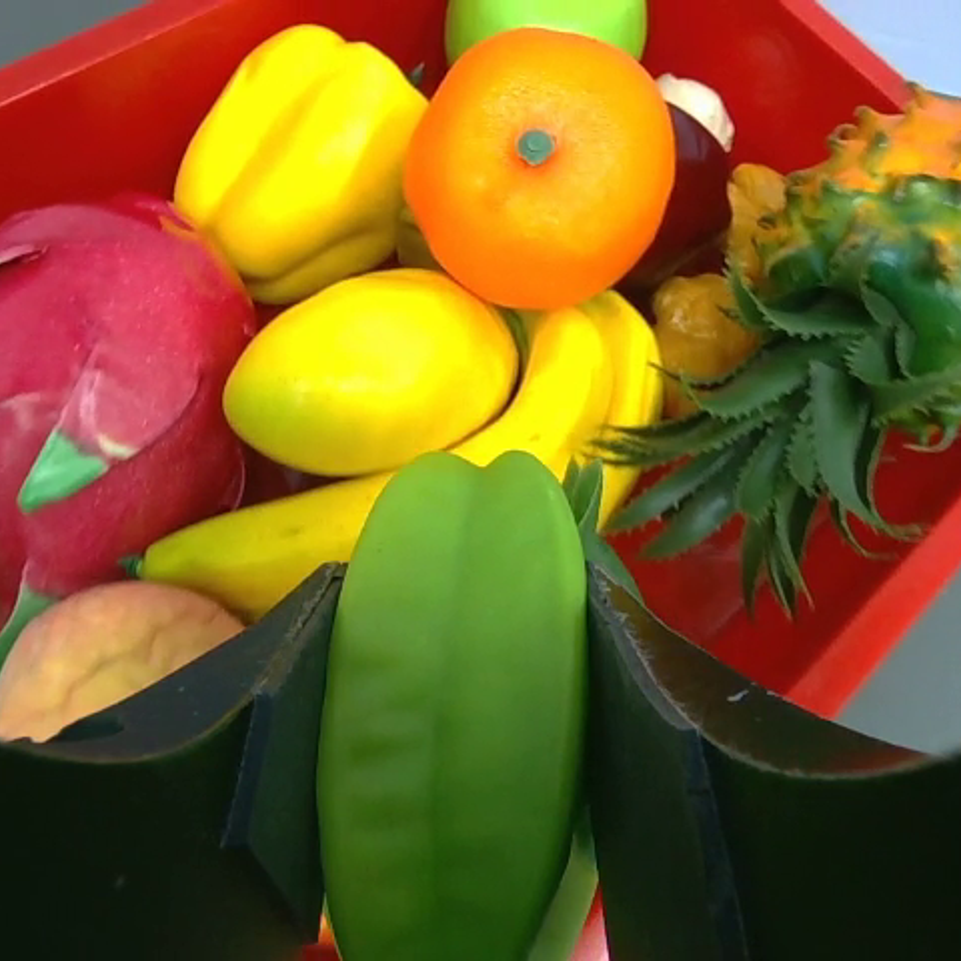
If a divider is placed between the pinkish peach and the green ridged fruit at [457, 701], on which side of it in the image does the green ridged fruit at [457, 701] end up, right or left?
right
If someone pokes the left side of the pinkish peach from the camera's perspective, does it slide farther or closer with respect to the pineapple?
closer
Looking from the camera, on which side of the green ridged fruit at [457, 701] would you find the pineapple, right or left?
right
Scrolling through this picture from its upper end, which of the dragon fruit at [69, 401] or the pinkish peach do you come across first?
the dragon fruit
